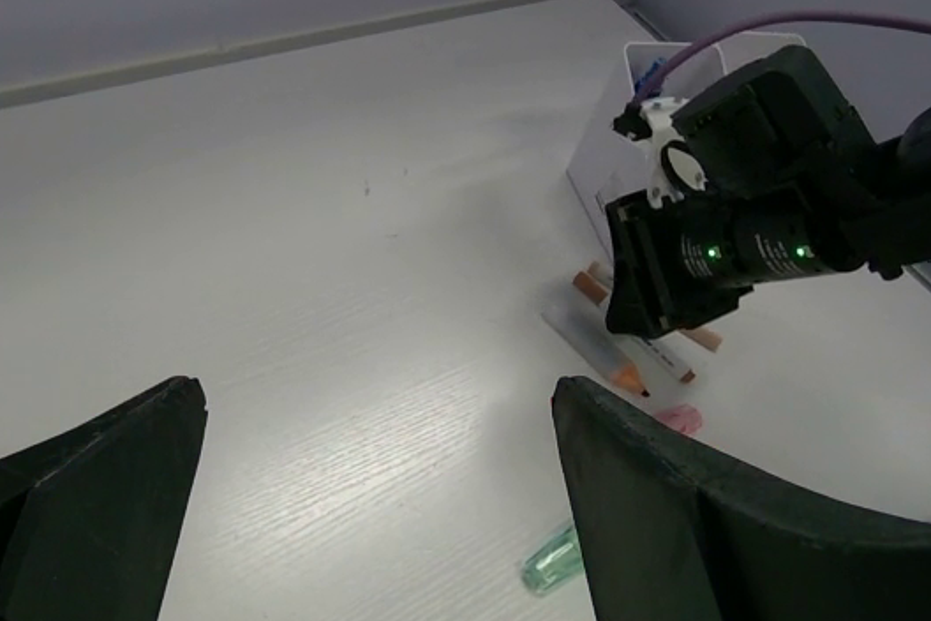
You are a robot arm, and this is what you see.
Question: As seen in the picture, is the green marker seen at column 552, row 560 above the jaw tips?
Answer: No

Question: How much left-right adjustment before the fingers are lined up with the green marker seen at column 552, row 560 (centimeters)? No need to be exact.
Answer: Right: 10 centimeters

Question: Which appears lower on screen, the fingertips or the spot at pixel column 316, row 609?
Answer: The spot at pixel column 316, row 609

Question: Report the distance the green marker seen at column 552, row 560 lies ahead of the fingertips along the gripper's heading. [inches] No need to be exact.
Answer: ~3 inches

